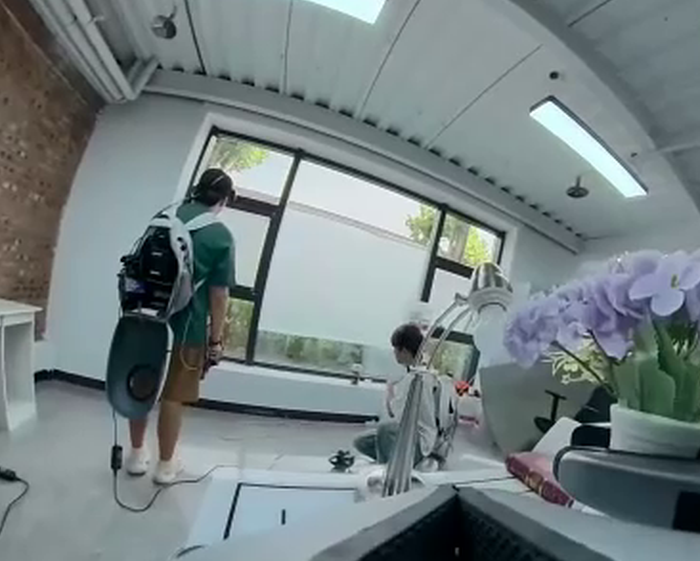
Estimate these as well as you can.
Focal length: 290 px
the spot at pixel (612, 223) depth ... 2.52 meters.
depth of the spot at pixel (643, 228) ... 2.27 meters.
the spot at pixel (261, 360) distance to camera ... 2.83 meters.
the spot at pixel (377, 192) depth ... 3.17 meters.
